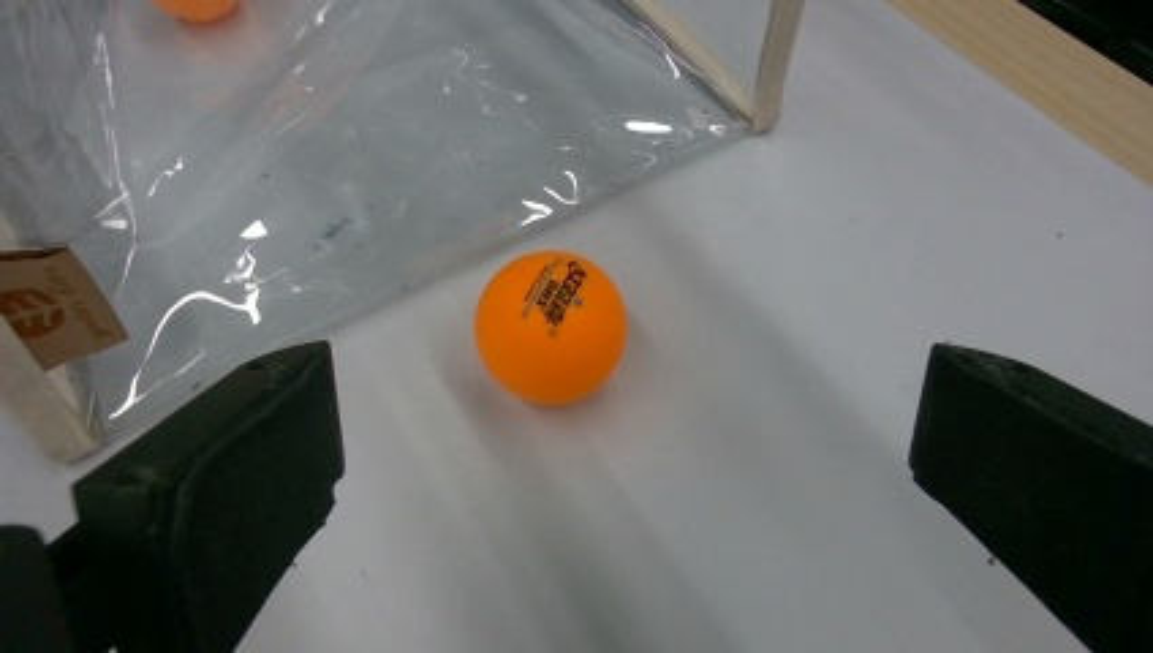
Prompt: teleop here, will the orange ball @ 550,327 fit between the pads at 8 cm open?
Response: yep

